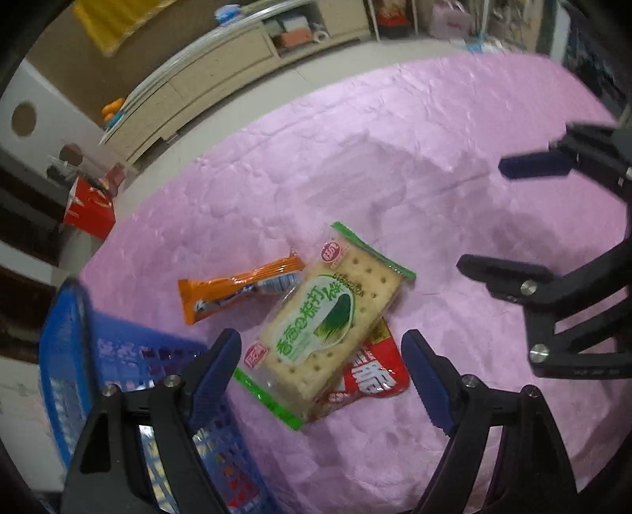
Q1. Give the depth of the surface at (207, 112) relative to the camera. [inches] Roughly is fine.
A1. 42 in

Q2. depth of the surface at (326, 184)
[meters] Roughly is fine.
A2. 0.19 m

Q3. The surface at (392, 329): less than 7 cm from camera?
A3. No

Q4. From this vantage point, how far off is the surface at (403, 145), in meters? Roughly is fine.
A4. 0.18 m

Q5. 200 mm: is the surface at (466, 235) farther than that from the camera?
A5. No

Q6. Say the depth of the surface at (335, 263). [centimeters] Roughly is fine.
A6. 15 cm

